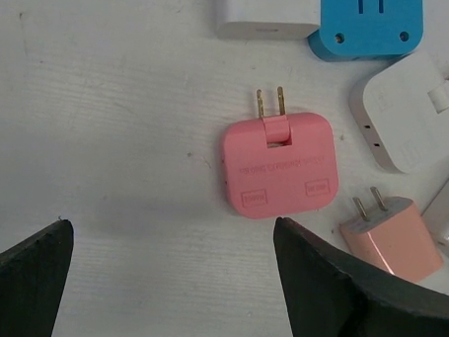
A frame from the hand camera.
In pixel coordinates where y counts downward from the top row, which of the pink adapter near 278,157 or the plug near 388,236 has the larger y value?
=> the plug
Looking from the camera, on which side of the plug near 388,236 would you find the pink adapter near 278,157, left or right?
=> left
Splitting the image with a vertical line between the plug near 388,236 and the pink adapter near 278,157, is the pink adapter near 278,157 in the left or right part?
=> left
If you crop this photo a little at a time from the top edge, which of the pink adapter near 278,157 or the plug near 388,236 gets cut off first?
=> the pink adapter
